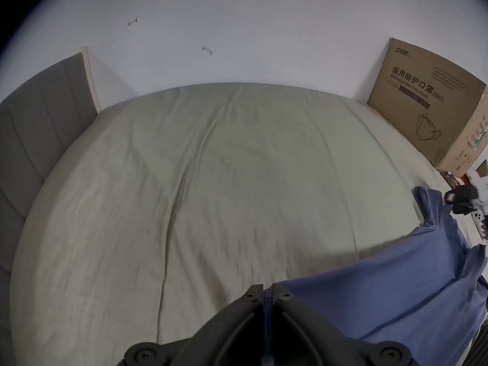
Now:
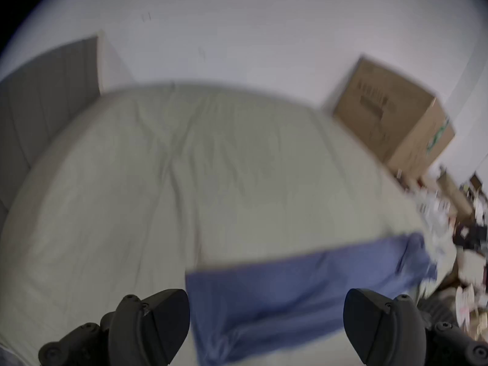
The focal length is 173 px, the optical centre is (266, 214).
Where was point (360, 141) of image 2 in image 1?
[406, 139]
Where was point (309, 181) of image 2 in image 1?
[382, 218]
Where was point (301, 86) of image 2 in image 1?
[331, 76]
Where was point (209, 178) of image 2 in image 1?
[243, 246]
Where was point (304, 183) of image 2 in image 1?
[377, 225]
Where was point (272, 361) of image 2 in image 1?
out of view
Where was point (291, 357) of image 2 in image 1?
out of view
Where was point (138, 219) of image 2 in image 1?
[144, 331]
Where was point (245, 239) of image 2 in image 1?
hidden
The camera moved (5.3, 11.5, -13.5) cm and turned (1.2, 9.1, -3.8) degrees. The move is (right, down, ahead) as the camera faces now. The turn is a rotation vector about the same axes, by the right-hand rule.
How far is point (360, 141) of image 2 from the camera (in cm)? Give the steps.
Match in image 1: (406, 139)
Lens distortion: too large to triangulate
Estimated depth ≈ 86.8 cm
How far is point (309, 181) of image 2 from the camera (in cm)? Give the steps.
Match in image 1: (382, 218)
Lens distortion: too large to triangulate
Estimated depth ≈ 44.0 cm
